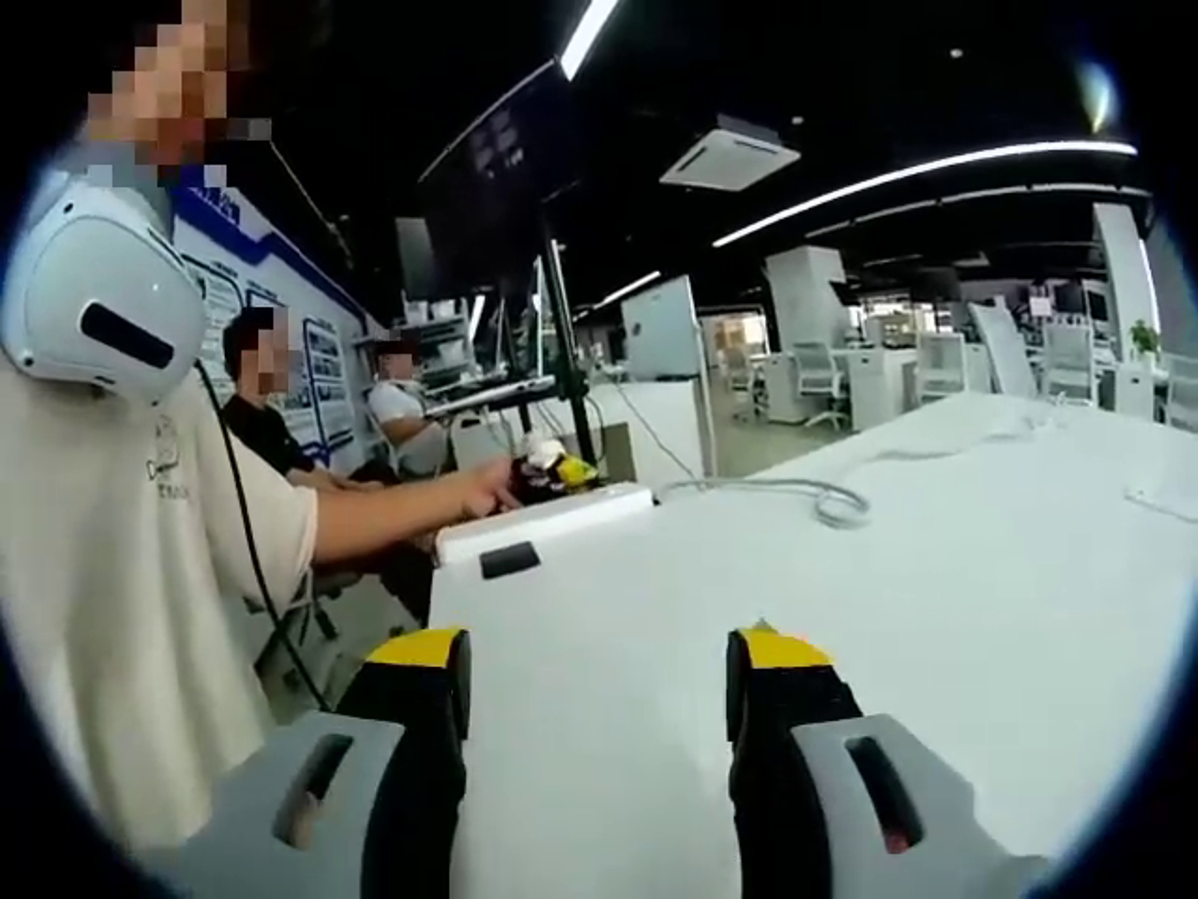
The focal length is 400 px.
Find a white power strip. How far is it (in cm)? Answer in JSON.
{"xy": [534, 525], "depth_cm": 37.3}
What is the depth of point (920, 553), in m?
0.204
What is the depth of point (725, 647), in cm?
18.3
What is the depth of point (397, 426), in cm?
196.2
